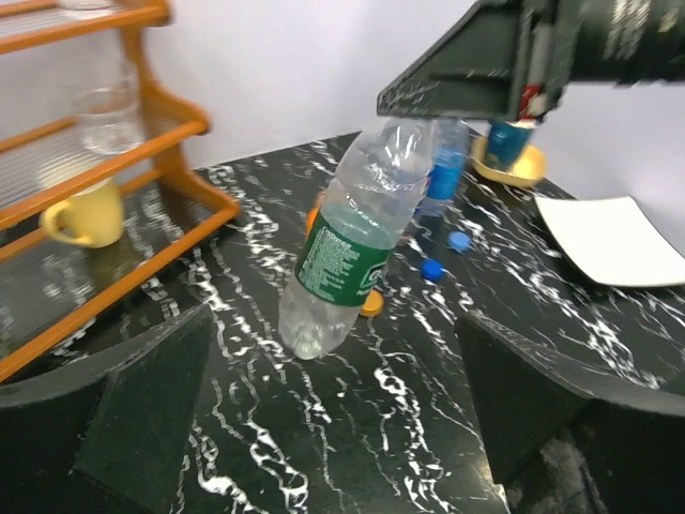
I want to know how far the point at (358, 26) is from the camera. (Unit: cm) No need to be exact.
75

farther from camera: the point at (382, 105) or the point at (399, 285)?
point at (399, 285)

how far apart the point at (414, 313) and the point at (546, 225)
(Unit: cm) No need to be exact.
34

